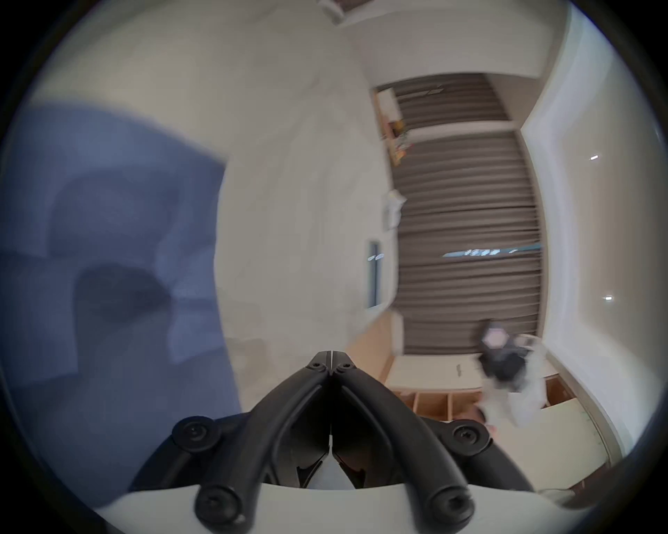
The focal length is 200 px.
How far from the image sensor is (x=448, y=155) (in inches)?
90.23

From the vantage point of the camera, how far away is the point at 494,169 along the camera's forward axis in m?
1.995

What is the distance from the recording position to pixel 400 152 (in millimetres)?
1611

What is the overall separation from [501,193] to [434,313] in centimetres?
201.6

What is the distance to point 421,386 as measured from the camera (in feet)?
6.036

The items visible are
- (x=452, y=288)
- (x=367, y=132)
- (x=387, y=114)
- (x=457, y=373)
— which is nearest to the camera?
(x=367, y=132)

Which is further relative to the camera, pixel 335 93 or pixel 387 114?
pixel 387 114

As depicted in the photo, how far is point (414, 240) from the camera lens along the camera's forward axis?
2.645m

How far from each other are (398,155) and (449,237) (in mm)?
1429

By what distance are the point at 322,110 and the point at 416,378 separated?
260.8 centimetres

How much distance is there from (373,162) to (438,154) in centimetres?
277.9

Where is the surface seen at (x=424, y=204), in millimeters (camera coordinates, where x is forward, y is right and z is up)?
(2540, 1290, 899)

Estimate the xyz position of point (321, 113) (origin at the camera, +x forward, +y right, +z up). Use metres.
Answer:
(0.228, -0.018, 0.223)

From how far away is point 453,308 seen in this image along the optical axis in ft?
8.006

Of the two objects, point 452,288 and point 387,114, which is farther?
point 452,288

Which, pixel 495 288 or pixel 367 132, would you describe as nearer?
pixel 367 132

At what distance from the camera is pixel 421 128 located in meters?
2.359

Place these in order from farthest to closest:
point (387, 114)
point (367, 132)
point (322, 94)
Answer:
point (387, 114) → point (367, 132) → point (322, 94)

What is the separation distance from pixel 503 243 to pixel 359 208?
2.863 metres

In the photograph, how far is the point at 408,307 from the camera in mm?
2721

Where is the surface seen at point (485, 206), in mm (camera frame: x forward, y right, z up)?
(2146, 2105, 855)

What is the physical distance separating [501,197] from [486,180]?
0.324 m

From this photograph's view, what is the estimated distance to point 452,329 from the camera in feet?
8.023
